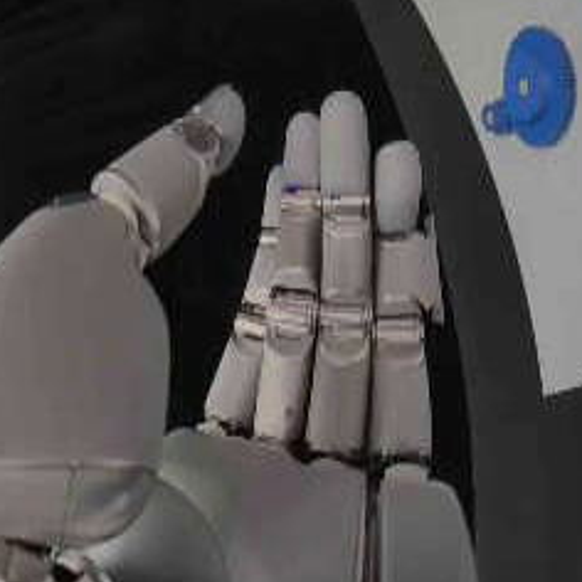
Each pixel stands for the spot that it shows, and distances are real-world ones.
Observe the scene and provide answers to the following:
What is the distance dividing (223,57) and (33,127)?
0.64 m

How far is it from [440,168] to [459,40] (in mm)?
113

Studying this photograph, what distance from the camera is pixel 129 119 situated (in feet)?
2.59

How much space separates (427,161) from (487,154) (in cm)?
10.7

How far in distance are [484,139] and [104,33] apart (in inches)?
44.92

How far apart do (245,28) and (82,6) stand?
68.1cm

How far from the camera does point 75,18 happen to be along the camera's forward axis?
34.54 inches

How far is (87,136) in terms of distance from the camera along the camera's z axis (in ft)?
2.55

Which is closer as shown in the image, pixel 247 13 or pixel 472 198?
pixel 472 198

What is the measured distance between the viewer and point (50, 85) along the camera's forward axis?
0.81 m

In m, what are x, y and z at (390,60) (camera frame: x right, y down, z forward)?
(0.145, -0.234, 0.402)

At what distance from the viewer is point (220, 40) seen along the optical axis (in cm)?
84.5

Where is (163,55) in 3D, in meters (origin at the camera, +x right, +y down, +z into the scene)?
(-0.351, -0.561, 0.835)

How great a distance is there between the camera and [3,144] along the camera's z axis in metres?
0.77

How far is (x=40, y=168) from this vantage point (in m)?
0.75

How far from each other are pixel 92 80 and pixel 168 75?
0.881ft

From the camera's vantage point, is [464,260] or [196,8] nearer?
[464,260]

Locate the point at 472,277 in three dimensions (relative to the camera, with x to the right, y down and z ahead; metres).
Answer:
(0.186, -0.007, 0.327)

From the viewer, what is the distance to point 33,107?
2.608ft

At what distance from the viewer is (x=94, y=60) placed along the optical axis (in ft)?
2.73
